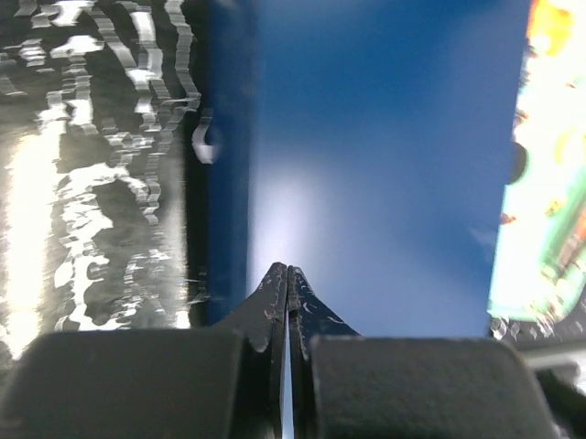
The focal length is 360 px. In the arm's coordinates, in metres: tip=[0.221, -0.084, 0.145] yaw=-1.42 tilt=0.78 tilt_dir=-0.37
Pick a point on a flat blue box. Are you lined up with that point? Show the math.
Flat blue box: pixel (385, 165)
Spot straight below the gripper: (254, 244)
Offset right in the picture ≈ 0.082 m
Offset up in the picture ≈ 0.040 m
Picture right, in the arm's axes = (cos(yaw), sin(yaw)) = (cos(-1.42), sin(-1.42)) = (0.150, -0.989)
Picture up, in the arm's axes = (-sin(yaw), cos(yaw)) = (0.989, 0.150)
Move = offset right * picture right + offset up * picture up = 0.082 * (0.150, -0.989) + 0.040 * (0.989, 0.150) = (0.052, -0.075) m
Target = tip + move = (0.221, -0.084) + (0.052, -0.075) = (0.273, -0.159) m
Distance to move = sqrt(0.052^2 + (-0.075)^2) = 0.091 m
Lined up (within 0.02 m)? 0.091 >= 0.02, so no
